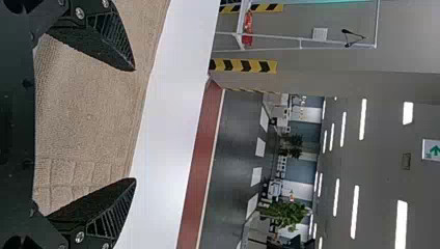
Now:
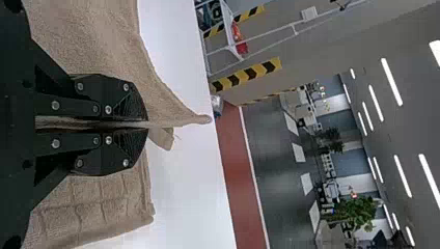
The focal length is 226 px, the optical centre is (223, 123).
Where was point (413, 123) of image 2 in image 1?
[363, 159]
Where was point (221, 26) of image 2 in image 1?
[237, 7]
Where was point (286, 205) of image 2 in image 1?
[231, 190]
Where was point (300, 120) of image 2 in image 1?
[273, 119]
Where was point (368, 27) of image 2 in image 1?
[362, 70]
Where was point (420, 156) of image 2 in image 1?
[356, 187]
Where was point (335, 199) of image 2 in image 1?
[275, 197]
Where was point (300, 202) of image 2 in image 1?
[244, 190]
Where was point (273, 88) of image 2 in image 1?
[260, 86]
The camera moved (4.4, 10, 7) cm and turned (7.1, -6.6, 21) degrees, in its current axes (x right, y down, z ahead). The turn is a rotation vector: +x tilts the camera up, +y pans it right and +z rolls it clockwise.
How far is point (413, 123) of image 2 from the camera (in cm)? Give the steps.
Same point in image 1: (363, 159)
Lens distortion: small
With the camera's turn undone = (363, 159) rotated by (-7.1, 6.6, -21) degrees = (413, 128)
Shift in y = 128 - 123 = 5 px, too small to triangulate
Depth ≈ 490.5 cm
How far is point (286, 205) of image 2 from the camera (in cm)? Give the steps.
Same point in image 1: (231, 190)
Lens distortion: small
With the camera's turn undone = (231, 190) rotated by (-7.1, 6.6, -21) degrees = (288, 210)
Shift in y = 210 - 205 = 5 px, too small to triangulate
Depth ≈ 417.3 cm
